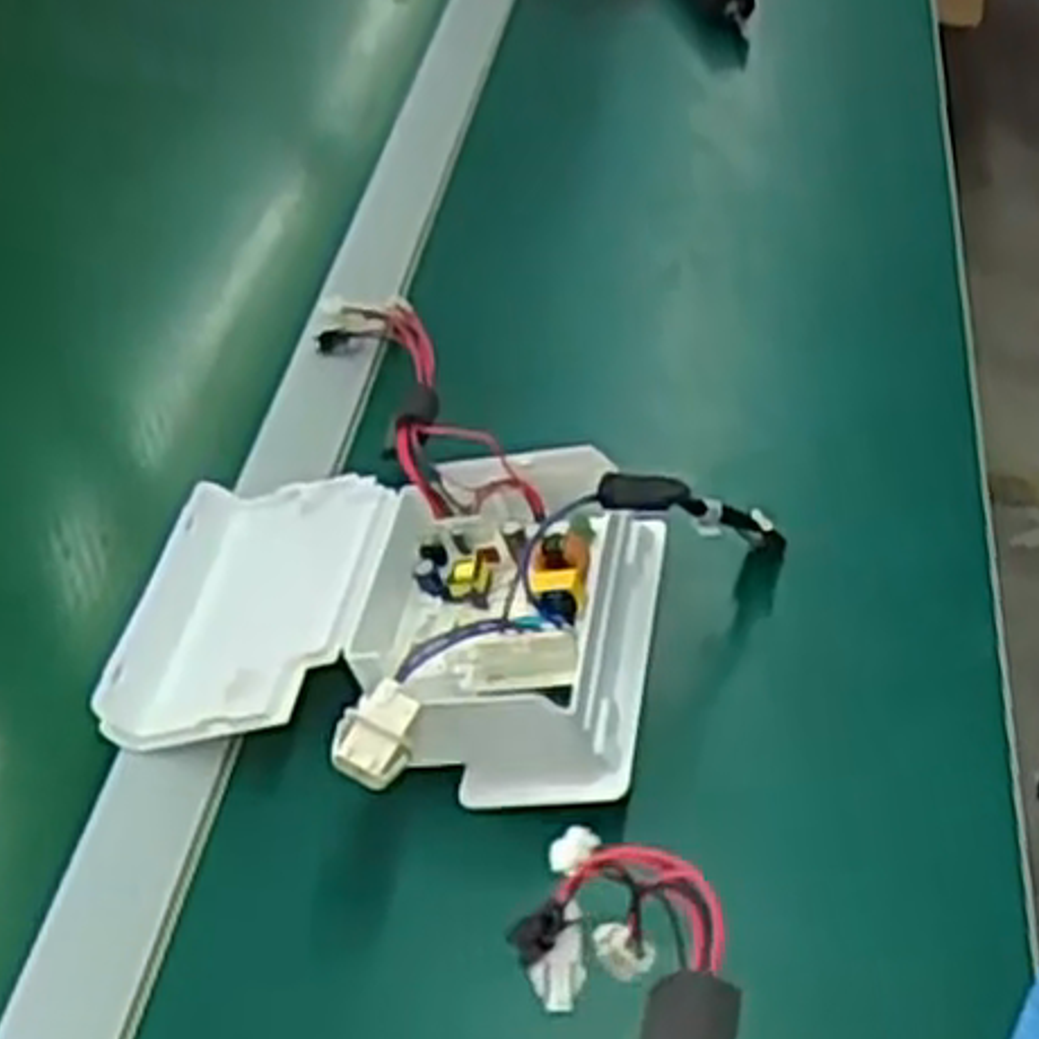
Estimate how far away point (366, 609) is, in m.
0.54
